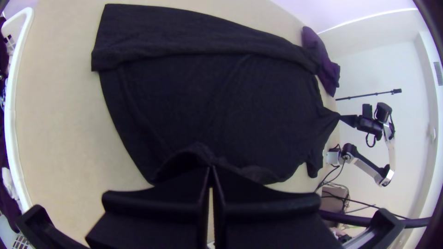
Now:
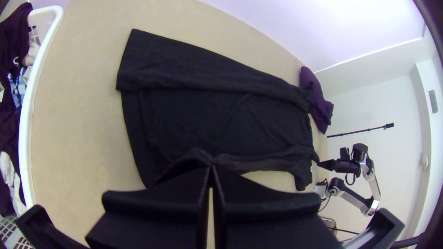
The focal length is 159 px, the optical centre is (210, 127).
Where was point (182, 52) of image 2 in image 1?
[166, 17]
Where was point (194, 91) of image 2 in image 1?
[184, 56]
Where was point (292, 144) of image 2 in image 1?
[301, 108]
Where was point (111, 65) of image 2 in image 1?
[86, 47]
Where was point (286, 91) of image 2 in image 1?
[290, 50]
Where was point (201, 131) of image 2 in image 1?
[197, 101]
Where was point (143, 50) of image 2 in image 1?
[119, 22]
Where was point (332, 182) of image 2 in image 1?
[345, 148]
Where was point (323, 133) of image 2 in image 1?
[332, 95]
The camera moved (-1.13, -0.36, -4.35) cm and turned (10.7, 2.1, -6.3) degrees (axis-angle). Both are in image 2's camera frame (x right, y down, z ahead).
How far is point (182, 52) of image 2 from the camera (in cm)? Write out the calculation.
Match in image 1: (166, 17)
Lens distortion: too large to triangulate
Depth by eye ~ 30.1 cm
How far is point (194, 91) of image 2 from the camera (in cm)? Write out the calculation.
Match in image 1: (184, 56)
Lens distortion: too large to triangulate
Depth by eye ~ 30.3 cm
